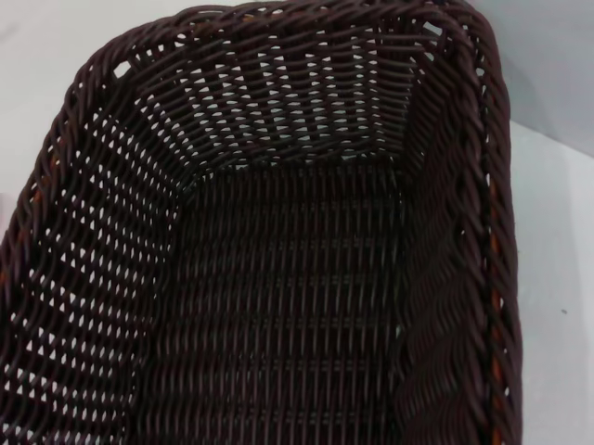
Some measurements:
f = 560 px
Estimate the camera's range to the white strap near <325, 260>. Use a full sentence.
I don't see the white strap anywhere in the frame.
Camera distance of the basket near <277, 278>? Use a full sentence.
In camera coordinates, the basket near <277, 278> has a depth of 326mm.
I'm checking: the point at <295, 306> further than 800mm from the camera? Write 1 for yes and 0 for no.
0
